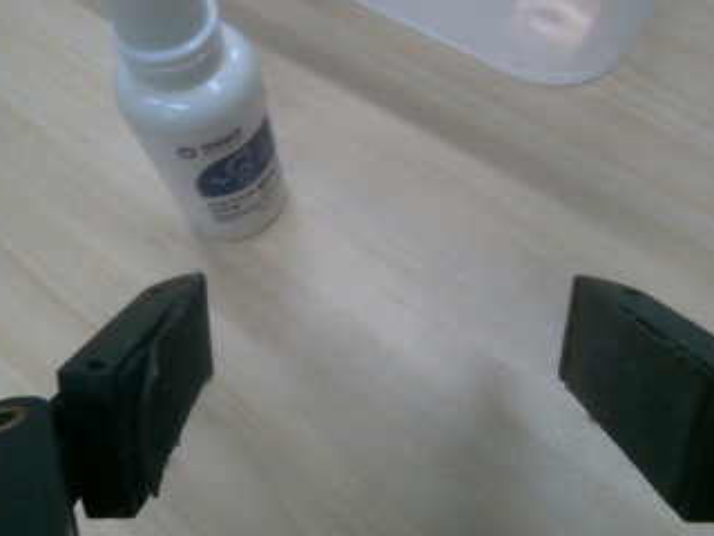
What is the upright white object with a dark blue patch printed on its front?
A small plastic bottle
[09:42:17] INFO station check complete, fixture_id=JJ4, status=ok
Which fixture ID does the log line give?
The log line gives the fixture ID as JJ4.
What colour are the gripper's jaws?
Black
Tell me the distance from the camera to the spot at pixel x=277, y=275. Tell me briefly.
Roughly 134 millimetres.
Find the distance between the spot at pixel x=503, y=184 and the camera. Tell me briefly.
146 millimetres from the camera.
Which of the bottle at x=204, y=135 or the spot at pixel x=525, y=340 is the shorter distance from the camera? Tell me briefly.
The bottle at x=204, y=135, I think.
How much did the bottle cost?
I can't tell the bottle's price from the photo.
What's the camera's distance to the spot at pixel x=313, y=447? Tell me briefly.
Maybe 117 millimetres.
